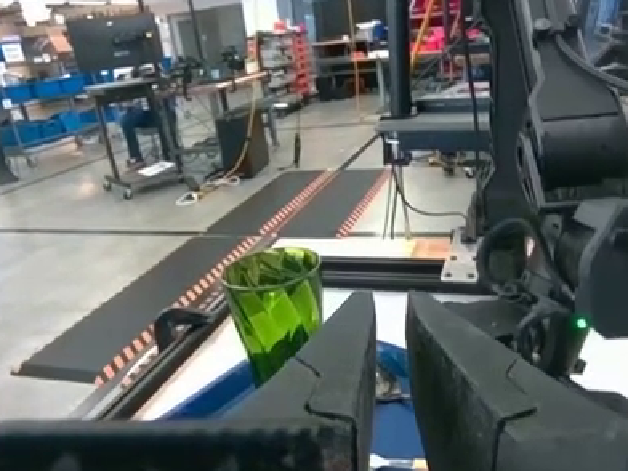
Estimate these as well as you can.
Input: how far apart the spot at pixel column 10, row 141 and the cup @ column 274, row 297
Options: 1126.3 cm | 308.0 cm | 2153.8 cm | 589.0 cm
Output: 589.0 cm
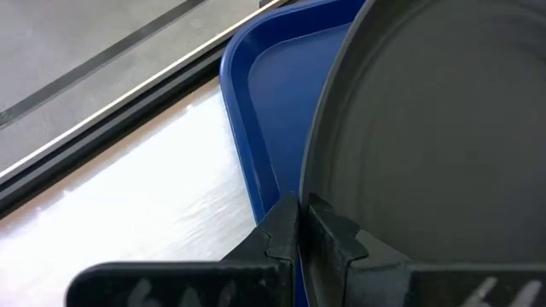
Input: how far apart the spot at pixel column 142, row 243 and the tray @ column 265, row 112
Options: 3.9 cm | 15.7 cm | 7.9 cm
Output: 15.7 cm
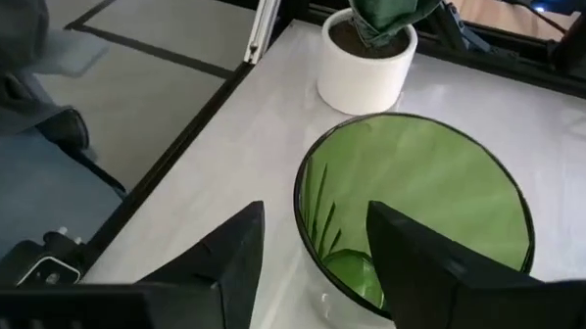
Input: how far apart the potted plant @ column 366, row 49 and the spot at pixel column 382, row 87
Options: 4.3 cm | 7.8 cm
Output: 4.3 cm
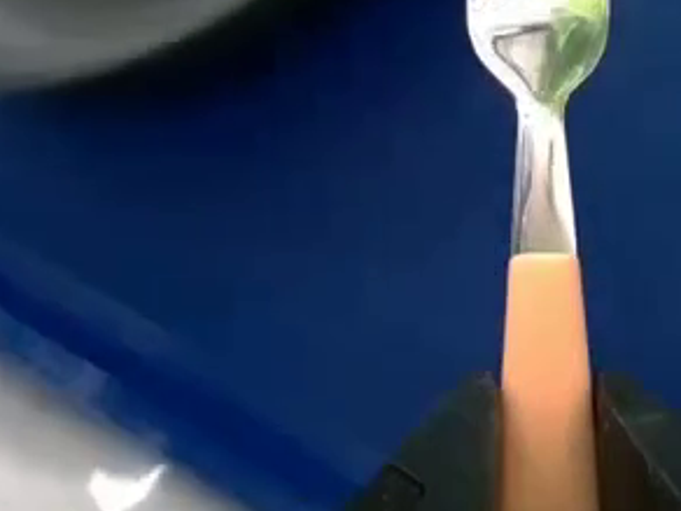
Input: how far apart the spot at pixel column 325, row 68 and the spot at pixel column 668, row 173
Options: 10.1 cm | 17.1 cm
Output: 10.1 cm
